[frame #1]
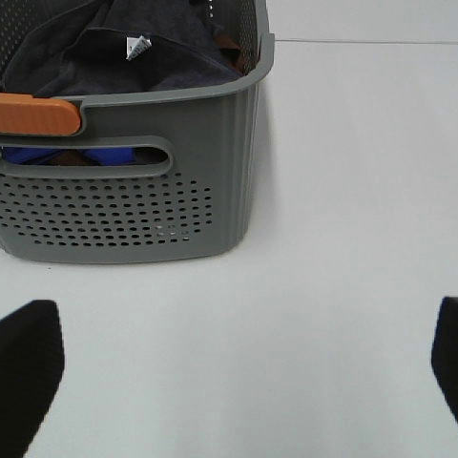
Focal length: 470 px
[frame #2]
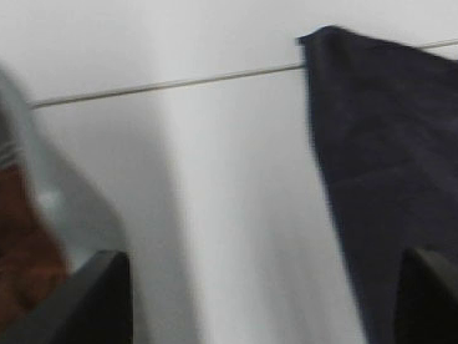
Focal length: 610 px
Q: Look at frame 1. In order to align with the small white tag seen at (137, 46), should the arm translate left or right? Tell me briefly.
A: Left, as far as I can tell.
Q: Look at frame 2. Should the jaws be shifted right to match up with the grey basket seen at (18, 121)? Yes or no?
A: No.
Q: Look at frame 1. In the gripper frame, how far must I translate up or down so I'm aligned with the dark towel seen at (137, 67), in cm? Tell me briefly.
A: 3.6 cm up.
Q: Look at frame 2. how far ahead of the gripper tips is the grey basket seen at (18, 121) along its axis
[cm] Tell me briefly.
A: Close to 9.8 cm.
